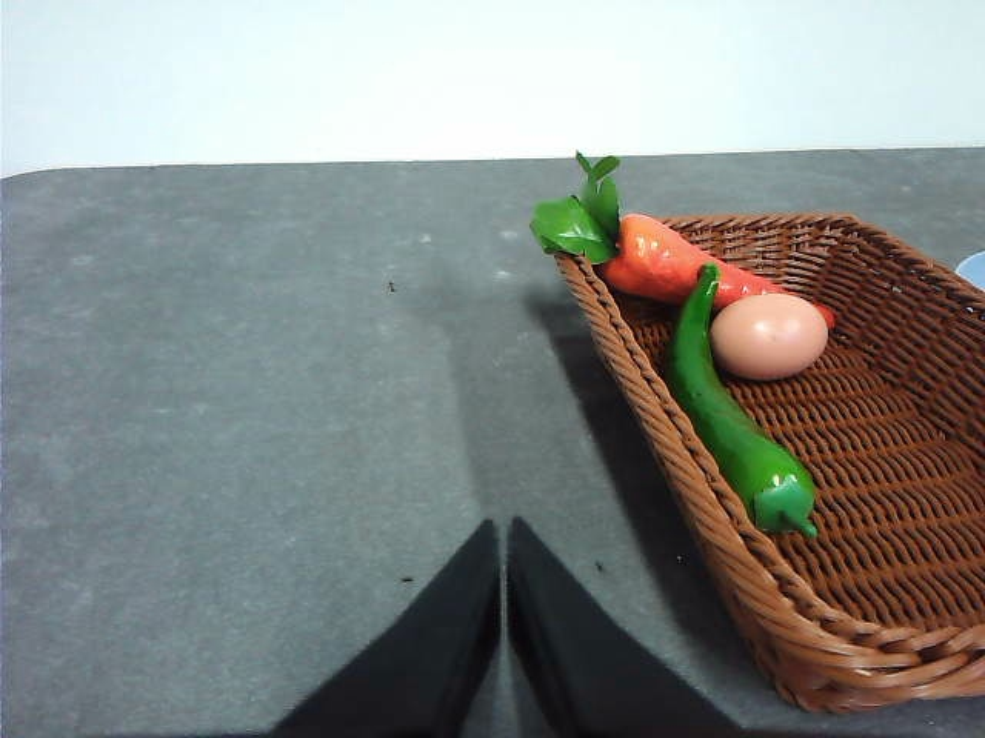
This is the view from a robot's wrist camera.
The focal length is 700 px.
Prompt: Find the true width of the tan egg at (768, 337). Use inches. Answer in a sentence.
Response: Side to side, the width of the tan egg at (768, 337) is about 2.3 inches.

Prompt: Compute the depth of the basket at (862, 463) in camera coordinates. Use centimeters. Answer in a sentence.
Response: Relative to the camera, the basket at (862, 463) sits at a depth of 31.6 centimeters.

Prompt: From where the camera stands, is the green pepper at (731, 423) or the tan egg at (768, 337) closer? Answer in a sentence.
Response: Between the green pepper at (731, 423) and the tan egg at (768, 337), the one that comes first in depth is the green pepper.

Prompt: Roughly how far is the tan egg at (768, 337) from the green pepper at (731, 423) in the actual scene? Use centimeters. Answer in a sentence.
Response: Measured point to point, the tan egg at (768, 337) and the green pepper at (731, 423) are 8.1 centimeters apart.

